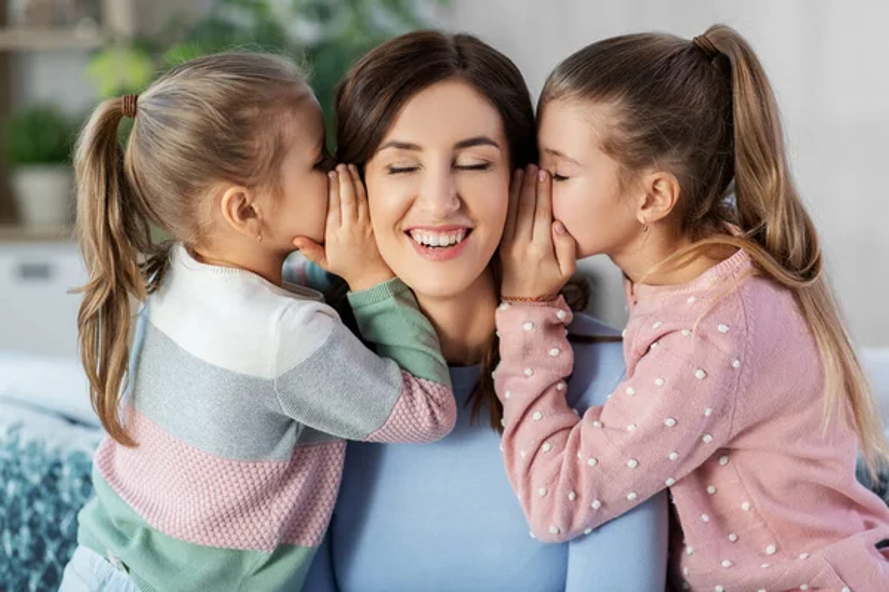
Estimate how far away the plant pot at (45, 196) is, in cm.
426.2
